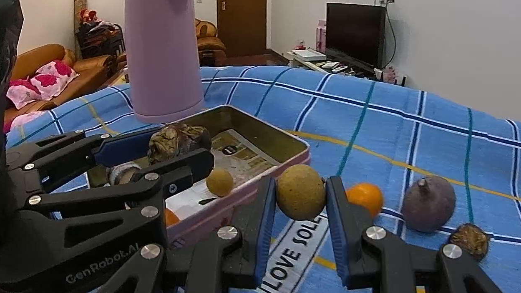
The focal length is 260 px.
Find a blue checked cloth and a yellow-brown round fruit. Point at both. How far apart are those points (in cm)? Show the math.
Blue checked cloth: at (403, 140), depth ≈ 31.1 cm
Yellow-brown round fruit: at (300, 192), depth ≈ 10.9 cm
Offset in the image plane ≈ 13.4 cm
Depth offset = 31.1 − 10.9 = 20.2 cm
Total distance = √(offset in the image plane² + depth offset²) = √(13.4² + 20.2²) = 24.2 cm
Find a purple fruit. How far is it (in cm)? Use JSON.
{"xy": [428, 205], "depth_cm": 18.2}
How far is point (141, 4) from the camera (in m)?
0.305
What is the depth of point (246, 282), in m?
0.064
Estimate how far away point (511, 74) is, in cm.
91.4
